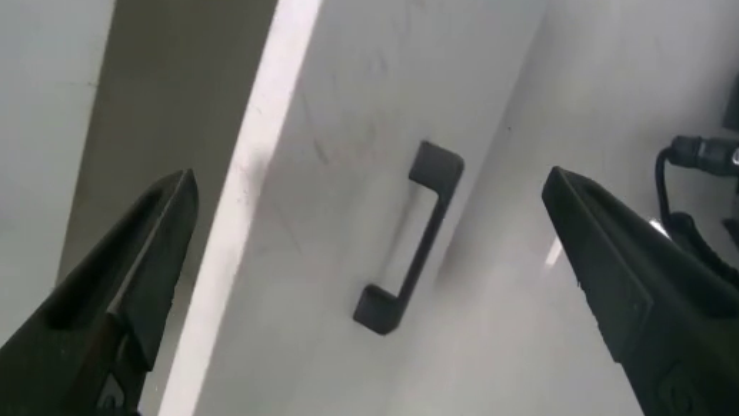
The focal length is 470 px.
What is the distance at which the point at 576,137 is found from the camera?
0.624m

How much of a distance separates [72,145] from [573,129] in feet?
1.933

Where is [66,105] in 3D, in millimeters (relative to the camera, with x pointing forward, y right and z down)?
(192, -131, -45)

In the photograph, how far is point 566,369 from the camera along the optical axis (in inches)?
24.26

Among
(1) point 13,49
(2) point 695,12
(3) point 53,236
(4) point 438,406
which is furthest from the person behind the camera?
(4) point 438,406

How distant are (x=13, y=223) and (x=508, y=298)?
0.590m

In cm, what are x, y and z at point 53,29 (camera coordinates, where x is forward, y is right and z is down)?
(17.7, -12.7, -7.2)

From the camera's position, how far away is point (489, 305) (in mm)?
662

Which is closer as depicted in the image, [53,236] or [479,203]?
[53,236]

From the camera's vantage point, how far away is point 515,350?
2.110 ft

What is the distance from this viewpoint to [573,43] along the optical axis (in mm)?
627

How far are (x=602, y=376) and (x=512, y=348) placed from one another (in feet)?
0.361

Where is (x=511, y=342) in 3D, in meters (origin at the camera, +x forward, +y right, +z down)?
(0.646, 0.190, 0.182)

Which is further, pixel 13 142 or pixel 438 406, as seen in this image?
pixel 438 406

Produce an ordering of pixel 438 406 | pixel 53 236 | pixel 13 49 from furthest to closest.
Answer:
pixel 438 406 > pixel 53 236 > pixel 13 49

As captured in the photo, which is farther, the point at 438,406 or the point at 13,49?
the point at 438,406

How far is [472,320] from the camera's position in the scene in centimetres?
67.1

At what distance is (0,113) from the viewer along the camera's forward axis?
17.3cm

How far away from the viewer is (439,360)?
0.694 metres

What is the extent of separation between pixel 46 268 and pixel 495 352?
575mm

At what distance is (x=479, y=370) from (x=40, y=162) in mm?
611

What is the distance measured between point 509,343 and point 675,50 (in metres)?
0.421

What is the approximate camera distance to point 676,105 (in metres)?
0.581
